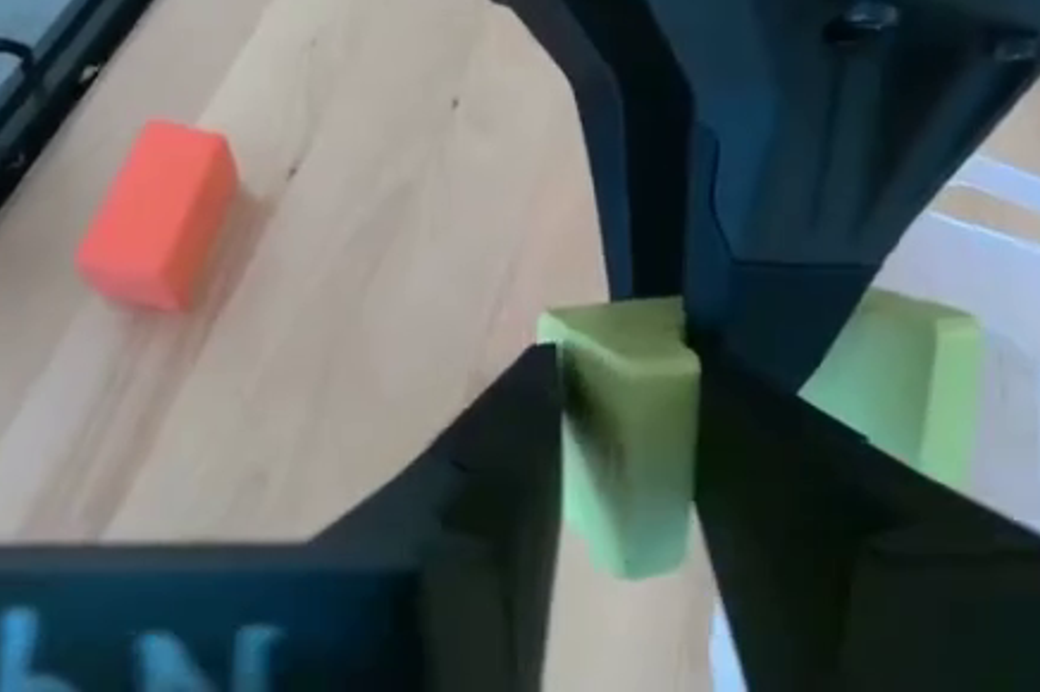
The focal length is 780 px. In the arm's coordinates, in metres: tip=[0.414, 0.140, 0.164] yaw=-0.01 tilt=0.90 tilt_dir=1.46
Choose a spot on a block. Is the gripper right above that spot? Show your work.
Block: at (623, 394)
Going straight down, the gripper lands at: (627, 397)
Gap right in the image ≈ -0.004 m
Gap up in the image ≈ -0.004 m
Image right, in the arm's axes = (cos(yaw), sin(yaw)) = (cos(-0.01), sin(-0.01)) = (1.000, -0.010)
Image up, in the arm's axes = (-sin(yaw), cos(yaw)) = (0.010, 1.000)
Move = gap right * image right + gap up * image up = -0.004 * (1.000, -0.010) + (-0.004) * (0.010, 1.000) = (-0.004, -0.004) m
New position = tip + move = (0.414, 0.140) + (-0.004, -0.004) = (0.410, 0.136) m
Distance to move = sqrt((-0.004)^2 + (-0.004)^2) = 0.006 m
Lined up (within 0.02 m)? 0.006 < 0.02, so yes
